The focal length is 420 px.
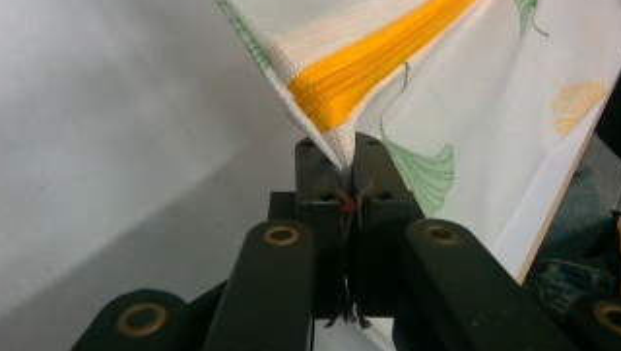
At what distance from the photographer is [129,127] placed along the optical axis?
0.12m

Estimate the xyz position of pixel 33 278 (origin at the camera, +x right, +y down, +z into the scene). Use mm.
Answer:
(-62, 23, 94)

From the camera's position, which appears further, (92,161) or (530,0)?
(530,0)

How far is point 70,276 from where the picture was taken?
0.321 ft

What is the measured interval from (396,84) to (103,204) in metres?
0.12

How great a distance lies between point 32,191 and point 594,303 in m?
0.11

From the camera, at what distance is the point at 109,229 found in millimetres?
105

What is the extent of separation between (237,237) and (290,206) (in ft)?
0.14

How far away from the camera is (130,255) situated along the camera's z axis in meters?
0.11

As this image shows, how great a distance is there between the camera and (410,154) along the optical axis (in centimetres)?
17.3

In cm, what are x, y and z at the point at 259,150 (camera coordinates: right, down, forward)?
(-1.7, -0.8, 13.5)

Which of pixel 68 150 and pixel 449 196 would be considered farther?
pixel 449 196

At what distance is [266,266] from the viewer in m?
0.07

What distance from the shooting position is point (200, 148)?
0.13m

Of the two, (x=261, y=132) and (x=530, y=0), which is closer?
(x=261, y=132)

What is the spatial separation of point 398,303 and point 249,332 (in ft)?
0.12

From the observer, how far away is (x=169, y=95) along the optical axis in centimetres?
12.5
